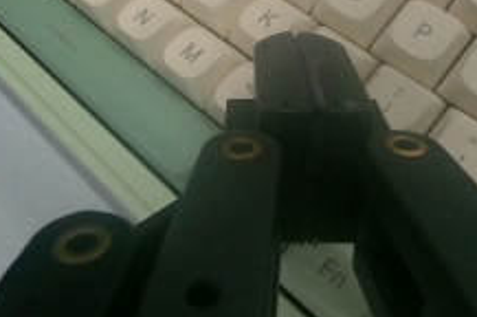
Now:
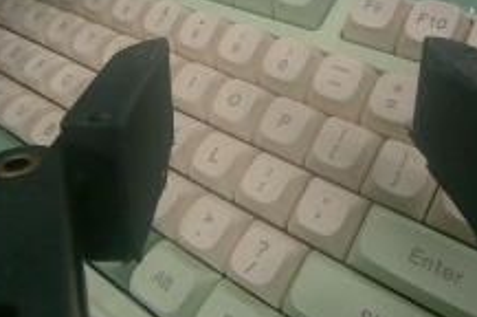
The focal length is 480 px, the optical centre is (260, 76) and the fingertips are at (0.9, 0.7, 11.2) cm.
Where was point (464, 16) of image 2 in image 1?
out of view
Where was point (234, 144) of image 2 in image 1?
[349, 47]
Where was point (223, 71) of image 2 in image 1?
out of view
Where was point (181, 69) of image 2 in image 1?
out of view
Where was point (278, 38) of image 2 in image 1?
out of view
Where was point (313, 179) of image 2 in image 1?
[449, 110]
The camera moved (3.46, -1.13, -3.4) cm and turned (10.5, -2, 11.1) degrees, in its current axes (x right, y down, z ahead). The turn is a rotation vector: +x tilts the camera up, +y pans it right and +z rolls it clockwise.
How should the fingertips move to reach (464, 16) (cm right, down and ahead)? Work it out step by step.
In image 1: out of view, so can't triangulate
Estimated depth ≈ 14.4 cm
Right of the camera = (x − centre x) × depth ÷ focal length = (464 − 260) × 14.4 ÷ 480 = 6.1 cm
Down from the camera = (y − centre y) × depth ÷ focal length = (16 − 76) × 14.4 ÷ 480 = -1.8 cm
Offset = (right, down, depth) − fingertips = (6.1, -1.8, 14.4) − (0.9, 0.7, 11.2) = (5.2, -2.5, 3.2) cm
Would closing now pinch that exact spot? no
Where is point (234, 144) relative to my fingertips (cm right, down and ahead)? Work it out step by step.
In image 1: (349, 47)
Lens distortion: small
Without the rotation = (349, 47) rotated by (-10.5, 2, -11.1) degrees = (368, 116)
Shift in x = 368 − 234 = 134 px
Pixels from centre = 368 − 260 = 108 px
Depth = (focal length × move right − pixels from centre × move ahead) ÷ shift = (480 × 3.46 − 108 × (-3.4)) ÷ 134 = (1660.8 − (-367.2)) ÷ 134 = 2028 ÷ 134 = 15.1 cm
Right of the camera = (x − centre x) × depth ÷ focal length = (234 − 260) × 15.1 ÷ 480 = -0.8 cm
Down from the camera = (y − centre y) × depth ÷ focal length = (144 − 76) × 15.1 ÷ 480 = 2.1 cm
Offset = (right, down, depth) − fingertips = (-0.8, 2.1, 15.1) − (0.9, 0.7, 11.2) = (-1.7, 1.4, 3.9) cm
Would closing now pinch that exact spot? no
